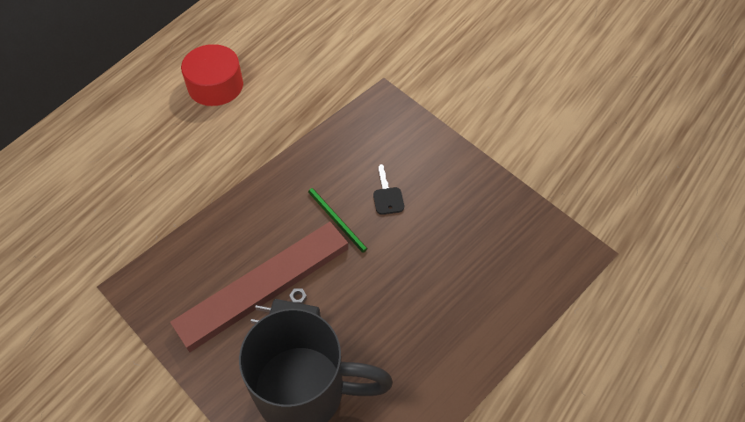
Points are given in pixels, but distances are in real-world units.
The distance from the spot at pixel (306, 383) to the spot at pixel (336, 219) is 6.1 inches.
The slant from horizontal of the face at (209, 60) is 0°.
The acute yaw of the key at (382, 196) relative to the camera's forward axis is 11°.
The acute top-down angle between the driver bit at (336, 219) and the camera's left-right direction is 51°.
